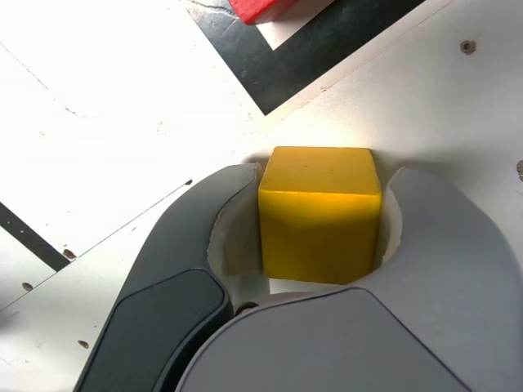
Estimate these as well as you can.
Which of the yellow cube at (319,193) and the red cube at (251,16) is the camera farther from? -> the yellow cube
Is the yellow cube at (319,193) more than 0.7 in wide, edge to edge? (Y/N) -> Y
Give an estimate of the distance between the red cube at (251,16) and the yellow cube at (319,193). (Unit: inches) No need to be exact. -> 2 in
